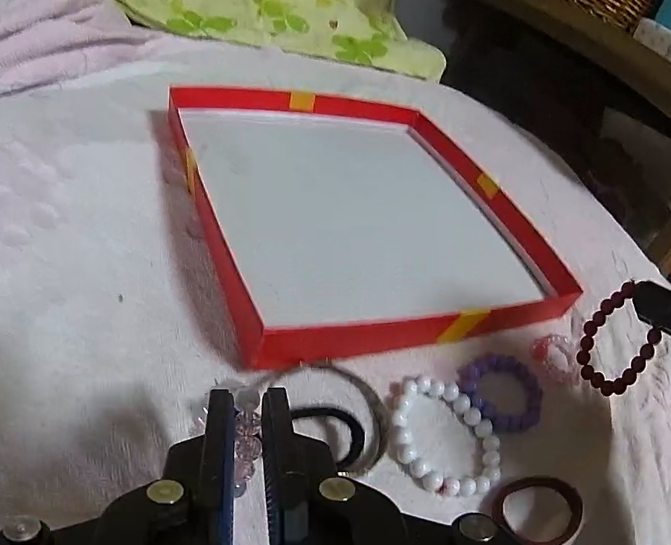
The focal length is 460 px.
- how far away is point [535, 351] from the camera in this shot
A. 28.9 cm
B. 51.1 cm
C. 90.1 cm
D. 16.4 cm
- A
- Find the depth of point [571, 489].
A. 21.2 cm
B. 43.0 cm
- A
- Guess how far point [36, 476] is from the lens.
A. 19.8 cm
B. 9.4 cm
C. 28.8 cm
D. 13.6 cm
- D
